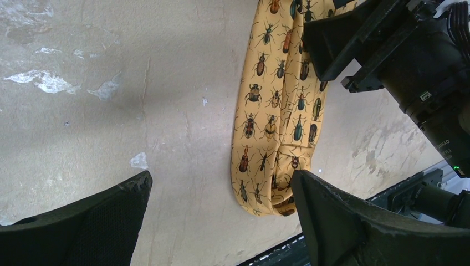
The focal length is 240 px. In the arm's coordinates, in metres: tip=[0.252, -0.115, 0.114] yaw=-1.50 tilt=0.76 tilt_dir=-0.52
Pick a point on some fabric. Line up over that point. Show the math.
Fabric: pixel (282, 91)
Where the gripper would land: (180, 139)
Gap right in the picture ≈ 0.117 m
Gap up in the picture ≈ 0.047 m
Picture right, in the arm's axes = (cos(yaw), sin(yaw)) = (cos(-1.50), sin(-1.50)) = (0.071, -0.997)
Picture up, in the arm's axes = (-sin(yaw), cos(yaw)) = (0.997, 0.071)
Move = gap right × picture right + gap up × picture up = 0.117 × (0.071, -0.997) + 0.047 × (0.997, 0.071) = (0.055, -0.113) m
Goal = tip + move = (0.252, -0.115) + (0.055, -0.113) = (0.307, -0.228) m
Distance to move = √(0.055² + (-0.113)²) = 0.126 m
Lined up already (within 0.02 m)? 0.126 ≥ 0.02, so no
